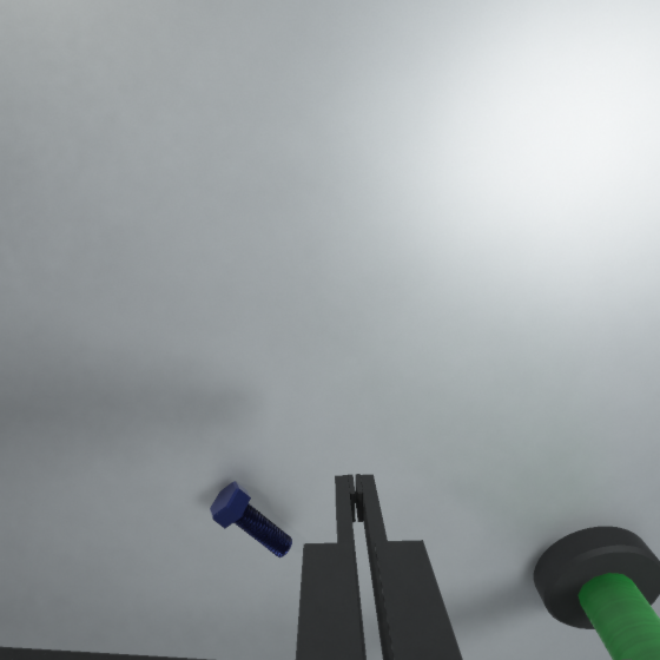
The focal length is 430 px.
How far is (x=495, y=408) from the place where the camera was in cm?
27.9

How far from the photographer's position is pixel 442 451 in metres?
0.292

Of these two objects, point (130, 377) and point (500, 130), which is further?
point (130, 377)

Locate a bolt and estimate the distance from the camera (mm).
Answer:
[249,519], 287 mm

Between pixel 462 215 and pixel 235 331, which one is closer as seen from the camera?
pixel 462 215

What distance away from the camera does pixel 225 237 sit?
0.233 meters

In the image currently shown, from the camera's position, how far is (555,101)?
212 mm

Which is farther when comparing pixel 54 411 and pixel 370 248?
pixel 54 411

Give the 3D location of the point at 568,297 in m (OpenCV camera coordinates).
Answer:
(0.141, -0.019, 0.251)

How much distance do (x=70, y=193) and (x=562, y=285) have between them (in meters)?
0.277

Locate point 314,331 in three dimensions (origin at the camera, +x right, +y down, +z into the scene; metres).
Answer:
(-0.010, 0.001, 0.256)

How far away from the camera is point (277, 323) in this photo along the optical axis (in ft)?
0.831

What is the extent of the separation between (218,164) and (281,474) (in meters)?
0.202

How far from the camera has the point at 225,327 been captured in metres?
0.253

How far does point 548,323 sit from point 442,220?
0.093 meters

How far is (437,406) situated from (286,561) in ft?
0.566

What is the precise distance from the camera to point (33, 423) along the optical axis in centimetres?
27.6

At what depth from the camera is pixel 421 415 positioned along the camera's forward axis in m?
0.280
